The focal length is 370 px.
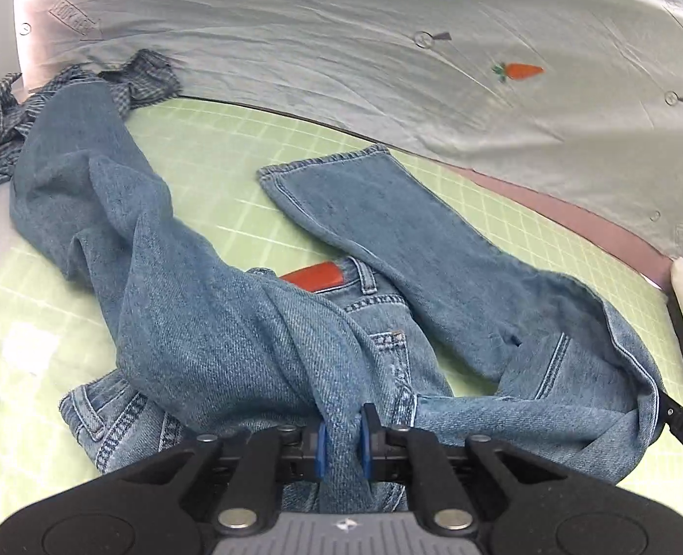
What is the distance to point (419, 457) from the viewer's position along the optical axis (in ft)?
0.264

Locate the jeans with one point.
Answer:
[229, 313]

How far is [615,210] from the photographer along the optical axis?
22.37 inches

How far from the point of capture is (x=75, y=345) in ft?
0.810

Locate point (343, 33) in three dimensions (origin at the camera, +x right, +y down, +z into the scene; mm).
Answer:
(2, -370, 460)

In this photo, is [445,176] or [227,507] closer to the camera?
[227,507]

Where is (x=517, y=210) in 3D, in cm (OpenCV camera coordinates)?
(29.6, -12.2, 56.0)

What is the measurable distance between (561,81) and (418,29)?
0.225 m

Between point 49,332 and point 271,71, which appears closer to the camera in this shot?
point 49,332

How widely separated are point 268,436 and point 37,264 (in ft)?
1.155

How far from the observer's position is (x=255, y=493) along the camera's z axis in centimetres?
6.3

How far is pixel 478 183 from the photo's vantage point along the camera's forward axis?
0.563 meters

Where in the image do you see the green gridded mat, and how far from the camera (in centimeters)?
(229, 166), 43.0 centimeters

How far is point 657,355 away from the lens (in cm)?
45.6

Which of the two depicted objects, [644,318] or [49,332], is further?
[644,318]

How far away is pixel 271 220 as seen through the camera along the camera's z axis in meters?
0.391

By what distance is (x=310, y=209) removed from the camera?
1.297ft

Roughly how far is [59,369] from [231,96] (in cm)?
47.6

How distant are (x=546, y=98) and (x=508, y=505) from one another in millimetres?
582
